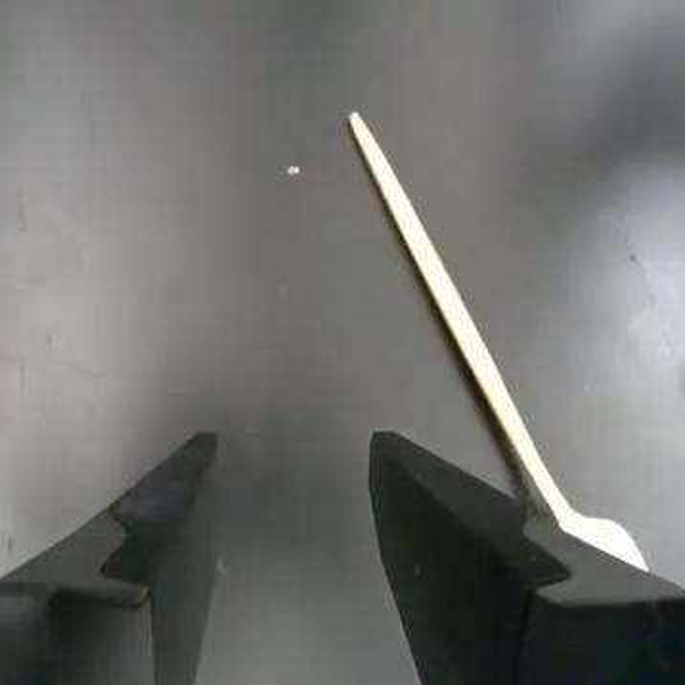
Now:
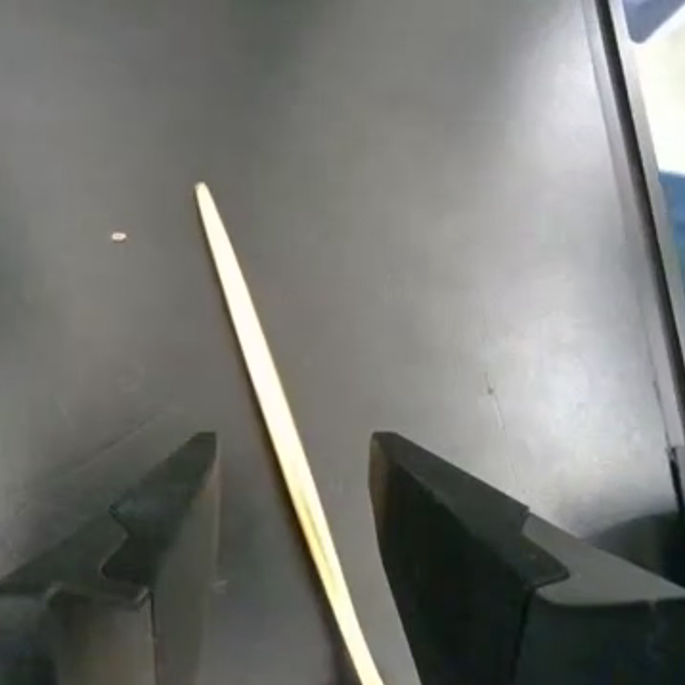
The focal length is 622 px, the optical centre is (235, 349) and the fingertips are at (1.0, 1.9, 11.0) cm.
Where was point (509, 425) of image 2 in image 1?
[655, 288]
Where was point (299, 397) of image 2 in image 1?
[469, 293]
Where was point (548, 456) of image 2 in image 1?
out of view
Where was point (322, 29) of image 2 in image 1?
out of view
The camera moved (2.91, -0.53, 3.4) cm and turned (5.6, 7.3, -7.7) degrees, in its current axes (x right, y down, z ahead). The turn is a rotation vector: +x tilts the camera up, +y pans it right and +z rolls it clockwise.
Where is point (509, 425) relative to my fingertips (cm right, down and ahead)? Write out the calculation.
In image 1: (655, 288)
Lens distortion: small, but there's too little parallax to triangulate reliably
Depth by eye ≈ 17.6 cm
Right of the camera = (x - centre x) * depth / focal length = (509 - 235) * 17.6 / 622 = 7.8 cm
Down from the camera = (y - centre y) * depth / focal length = (425 - 349) * 17.6 / 622 = 2.2 cm
From the fingertips = (right, down, depth) - fingertips = (7.8, 2.2, 17.6) - (1.0, 1.9, 11.0) = (6.8, 0.3, 6.6) cm
Between the fingers? no
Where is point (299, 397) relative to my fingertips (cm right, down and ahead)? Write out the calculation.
In image 1: (469, 293)
Lens distortion: small
Corrected for the turn = (469, 293) rotated by (-5.6, -7.3, 7.7) degrees = (383, 380)
Parallax in x = 383 - 299 = 84 px
Pixels from centre = 383 - 235 = 148 px
Depth = (focal length * move right - pixels from centre * move ahead) / parallax = (622 * 2.91 - 148 * 3.4) / 84 = (1810.02 - 503.2) / 84 = 1306.82 / 84 = 15.6 cm
Right of the camera = (x - centre x) * depth / focal length = (299 - 235) * 15.6 / 622 = 1.6 cm
Down from the camera = (y - centre y) * depth / focal length = (397 - 349) * 15.6 / 622 = 1.2 cm
From the fingertips = (right, down, depth) - fingertips = (1.6, 1.2, 15.6) - (1.0, 1.9, 11.0) = (0.6, -0.7, 4.6) cm
Between the fingers? no
